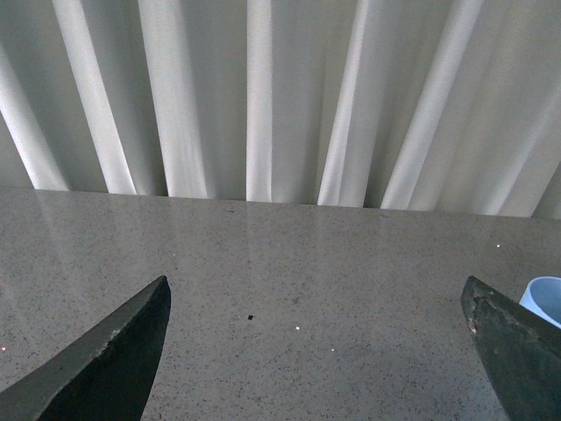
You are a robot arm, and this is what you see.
<question>In order to align with the cup, should the arm translate left or right?</question>
<answer>right</answer>
<question>Moving forward 10 centimetres along where it's aimed, does the hand stay short of the cup?</question>
<answer>yes</answer>
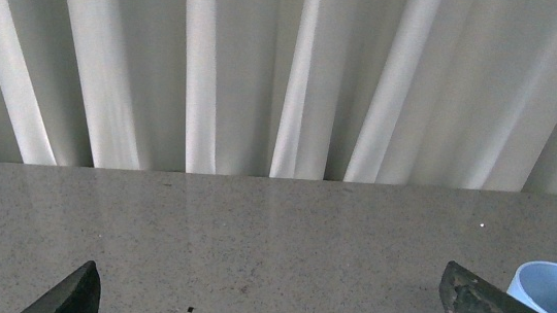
<question>In order to align with the blue cup, should the arm translate left or right?</question>
<answer>right</answer>
<question>Moving forward 8 centimetres along where it's aimed, does the hand stay short of the blue cup?</question>
<answer>yes</answer>
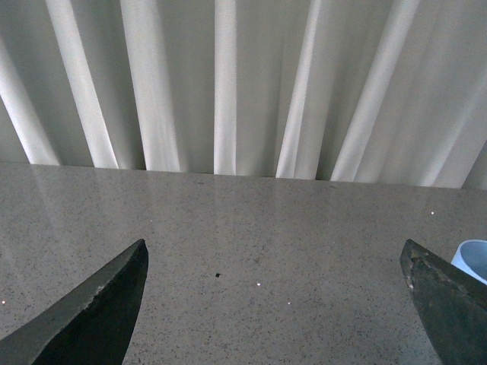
<question>In order to align with the cup, should the arm translate left or right?</question>
<answer>right</answer>
<question>Moving forward 40 centimetres along where it's aimed, does the hand stay short of the cup?</question>
<answer>no</answer>
